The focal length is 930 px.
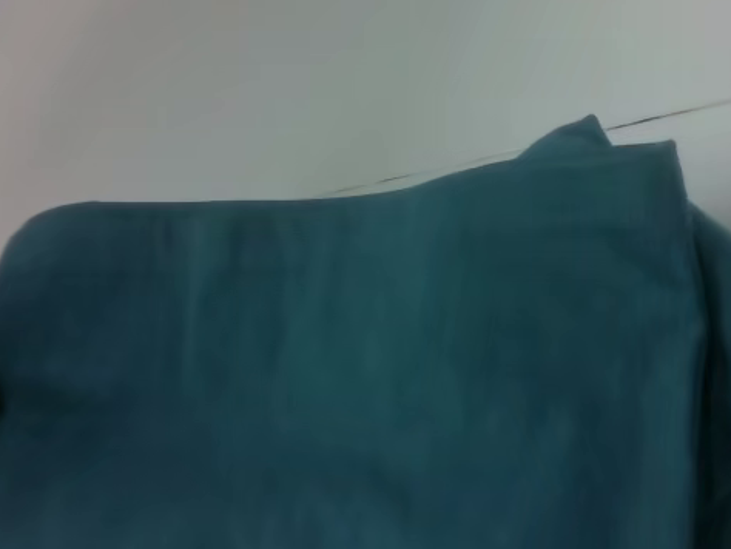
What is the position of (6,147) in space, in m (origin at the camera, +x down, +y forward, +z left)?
(-0.093, 0.701, 0.260)

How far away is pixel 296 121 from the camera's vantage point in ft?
1.60

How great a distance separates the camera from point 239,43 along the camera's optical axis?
58.5 centimetres

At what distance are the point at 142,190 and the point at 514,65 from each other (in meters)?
0.23

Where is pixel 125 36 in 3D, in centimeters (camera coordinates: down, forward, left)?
(-17.5, 70.3, 17.6)

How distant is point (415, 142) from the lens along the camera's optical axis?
41.8 centimetres

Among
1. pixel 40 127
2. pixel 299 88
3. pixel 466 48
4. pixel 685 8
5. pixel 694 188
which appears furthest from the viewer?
pixel 40 127

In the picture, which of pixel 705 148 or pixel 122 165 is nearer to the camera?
pixel 705 148

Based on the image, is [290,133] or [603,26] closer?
[603,26]

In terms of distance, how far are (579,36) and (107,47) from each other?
0.43 metres

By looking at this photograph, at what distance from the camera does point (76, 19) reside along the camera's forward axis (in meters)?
0.79

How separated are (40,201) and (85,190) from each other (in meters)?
0.04

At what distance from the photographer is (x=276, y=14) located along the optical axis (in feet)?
1.90

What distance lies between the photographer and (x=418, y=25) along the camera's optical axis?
0.48 m

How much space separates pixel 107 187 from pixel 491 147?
0.899ft

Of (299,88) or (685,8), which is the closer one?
(685,8)

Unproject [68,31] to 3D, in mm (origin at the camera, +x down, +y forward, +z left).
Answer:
(-198, 782, 240)

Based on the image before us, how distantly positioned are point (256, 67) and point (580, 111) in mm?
243

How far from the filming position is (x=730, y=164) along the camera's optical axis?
309mm

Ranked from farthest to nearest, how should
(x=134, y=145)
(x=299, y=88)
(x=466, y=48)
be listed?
1. (x=134, y=145)
2. (x=299, y=88)
3. (x=466, y=48)

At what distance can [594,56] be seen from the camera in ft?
1.26

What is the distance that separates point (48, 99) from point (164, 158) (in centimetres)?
21.2

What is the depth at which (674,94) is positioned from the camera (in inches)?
13.54
